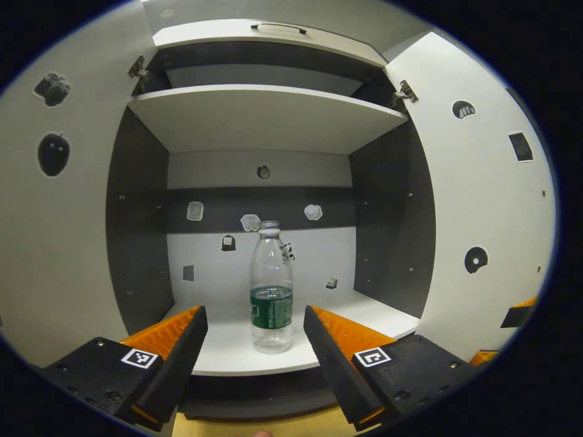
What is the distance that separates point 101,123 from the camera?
11.5cm

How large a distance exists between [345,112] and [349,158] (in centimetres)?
25.7

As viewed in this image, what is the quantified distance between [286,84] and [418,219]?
0.450m

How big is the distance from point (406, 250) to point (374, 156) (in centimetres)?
25.5

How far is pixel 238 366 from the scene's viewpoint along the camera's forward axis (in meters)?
0.206

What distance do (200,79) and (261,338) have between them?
0.597 metres

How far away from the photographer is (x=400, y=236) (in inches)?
14.97

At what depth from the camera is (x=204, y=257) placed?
0.425 m

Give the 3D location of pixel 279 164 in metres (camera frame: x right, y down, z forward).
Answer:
(-0.026, -0.153, 0.492)

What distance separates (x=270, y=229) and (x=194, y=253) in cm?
25.0

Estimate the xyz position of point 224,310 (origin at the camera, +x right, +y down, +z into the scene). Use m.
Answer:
(-0.149, 0.251, 0.414)

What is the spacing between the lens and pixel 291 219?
492 millimetres

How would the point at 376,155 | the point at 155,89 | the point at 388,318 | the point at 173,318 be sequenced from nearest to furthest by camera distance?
the point at 173,318 → the point at 155,89 → the point at 388,318 → the point at 376,155

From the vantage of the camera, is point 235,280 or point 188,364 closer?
point 188,364

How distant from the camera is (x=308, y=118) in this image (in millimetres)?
333

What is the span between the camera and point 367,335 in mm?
98

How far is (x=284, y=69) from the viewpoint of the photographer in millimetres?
332

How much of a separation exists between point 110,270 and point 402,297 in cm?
50.5

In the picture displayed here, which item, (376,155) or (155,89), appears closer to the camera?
(155,89)

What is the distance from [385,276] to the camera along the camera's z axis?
1.377 ft

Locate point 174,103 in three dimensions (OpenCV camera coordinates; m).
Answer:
(-0.167, -0.204, 0.220)

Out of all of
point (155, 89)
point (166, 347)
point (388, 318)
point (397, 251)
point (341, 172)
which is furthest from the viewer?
point (341, 172)

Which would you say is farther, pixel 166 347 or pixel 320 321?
pixel 320 321
